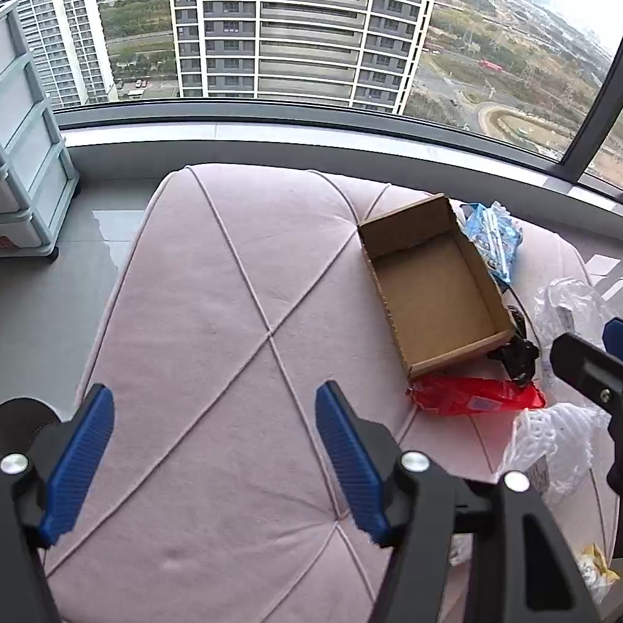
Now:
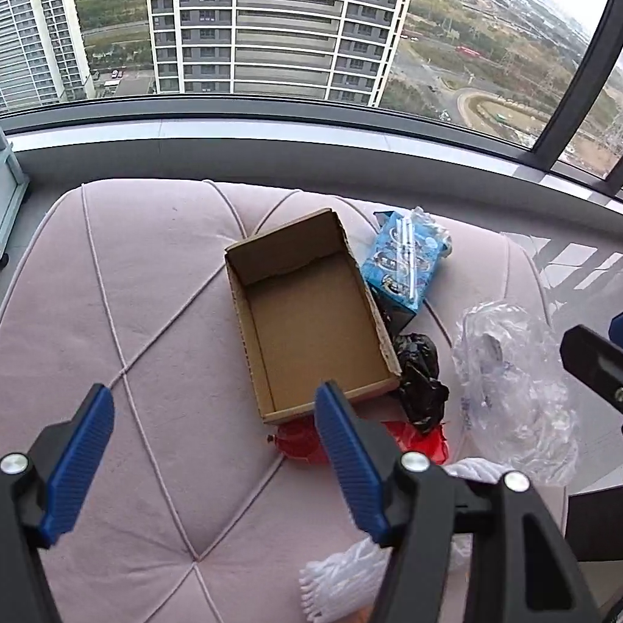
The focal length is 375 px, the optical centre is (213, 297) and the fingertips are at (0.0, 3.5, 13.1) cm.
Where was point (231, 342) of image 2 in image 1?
[366, 308]
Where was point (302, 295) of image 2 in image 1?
[422, 267]
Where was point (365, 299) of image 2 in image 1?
[476, 271]
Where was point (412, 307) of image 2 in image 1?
[506, 280]
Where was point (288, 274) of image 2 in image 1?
[409, 249]
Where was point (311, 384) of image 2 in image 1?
[442, 339]
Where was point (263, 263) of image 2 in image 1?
[390, 238]
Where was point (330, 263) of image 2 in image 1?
[441, 241]
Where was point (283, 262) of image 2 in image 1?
[406, 238]
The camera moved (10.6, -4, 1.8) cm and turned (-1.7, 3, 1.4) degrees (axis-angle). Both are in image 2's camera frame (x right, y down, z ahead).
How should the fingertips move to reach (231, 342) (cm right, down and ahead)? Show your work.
Match in image 1: (366, 308)
Lens distortion: too large to triangulate
Depth ≈ 31.4 cm
Right of the camera = (x - centre x) × depth / focal length = (231 - 213) × 31.4 / 375 = 1.5 cm
Down from the camera = (y - centre y) × depth / focal length = (342 - 297) × 31.4 / 375 = 3.8 cm
From the fingertips = (right, down, depth) - fingertips = (1.5, 3.8, 31.4) - (0.0, 3.5, 13.1) = (1.5, 0.3, 18.3) cm
Between the fingers? no
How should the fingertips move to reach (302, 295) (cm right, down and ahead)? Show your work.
Match in image 1: (422, 267)
Lens distortion: too large to triangulate
Depth ≈ 30.8 cm
Right of the camera = (x - centre x) × depth / focal length = (302 - 213) × 30.8 / 375 = 7.3 cm
Down from the camera = (y - centre y) × depth / focal length = (295 - 297) × 30.8 / 375 = -0.2 cm
From the fingertips = (right, down, depth) - fingertips = (7.3, -0.2, 30.8) - (0.0, 3.5, 13.1) = (7.3, -3.7, 17.7) cm
Between the fingers? no
